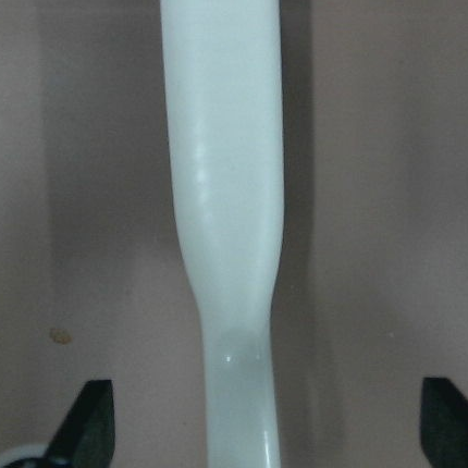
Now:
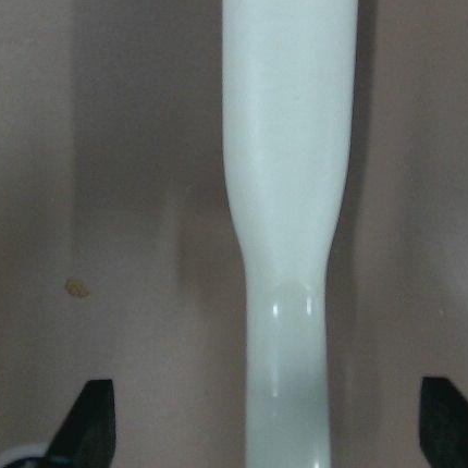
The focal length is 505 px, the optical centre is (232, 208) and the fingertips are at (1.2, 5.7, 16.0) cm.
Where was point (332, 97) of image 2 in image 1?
[265, 165]
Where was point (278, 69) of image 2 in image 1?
[214, 145]
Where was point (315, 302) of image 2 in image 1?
[260, 342]
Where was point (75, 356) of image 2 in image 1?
[63, 396]
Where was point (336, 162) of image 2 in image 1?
[272, 219]
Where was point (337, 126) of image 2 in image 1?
[272, 189]
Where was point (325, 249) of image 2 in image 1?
[268, 296]
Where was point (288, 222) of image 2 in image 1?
[234, 274]
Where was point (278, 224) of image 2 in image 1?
[225, 277]
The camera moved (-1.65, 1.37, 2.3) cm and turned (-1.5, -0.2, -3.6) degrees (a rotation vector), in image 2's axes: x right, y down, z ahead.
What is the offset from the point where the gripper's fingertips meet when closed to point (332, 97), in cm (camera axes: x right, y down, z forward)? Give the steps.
Same point in image 1: (265, 165)
Lens distortion: small
Without the rotation = (265, 165) rotated by (1.5, 0.2, 3.6) degrees = (270, 154)
Parallax in x = 270 - 332 = -62 px
Pixels from centre = 270 - 232 = 38 px
Depth = (focal length * move right - pixels from centre * move ahead) / parallax = (505 * (-1.65) - 38 * 2.3) / (-62) = (-833.25 - 87.4) / (-62) = -920.65 / (-62) = 14.8 cm
Right of the camera = (x - centre x) * depth / focal length = (332 - 232) * 14.8 / 505 = 2.9 cm
Down from the camera = (y - centre y) * depth / focal length = (97 - 208) * 14.8 / 505 = -3.3 cm
Offset = (right, down, depth) - fingertips = (2.9, -3.3, 14.8) - (1.2, 5.7, 16.0) = (1.7, -9.0, -1.2) cm
Between the fingers? no
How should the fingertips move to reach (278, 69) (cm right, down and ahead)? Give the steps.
Same point in image 1: (214, 145)
Lens distortion: small
Without the rotation = (214, 145) rotated by (1.5, 0.2, 3.6) degrees = (220, 131)
Parallax in y = 131 - 69 = 62 px
Pixels from centre = 131 - 208 = -77 px
Depth = (focal length * move down - pixels from centre * move ahead) / parallax = (505 * 1.37 - (-77) * 2.3) / 62 = (691.85 - (-177.1)) / 62 = 868.95 / 62 = 14.0 cm
Right of the camera = (x - centre x) * depth / focal length = (278 - 232) * 14.0 / 505 = 1.3 cm
Down from the camera = (y - centre y) * depth / focal length = (69 - 208) * 14.0 / 505 = -3.9 cm
Offset = (right, down, depth) - fingertips = (1.3, -3.9, 14.0) - (1.2, 5.7, 16.0) = (0.1, -9.6, -2.0) cm
Between the fingers? no
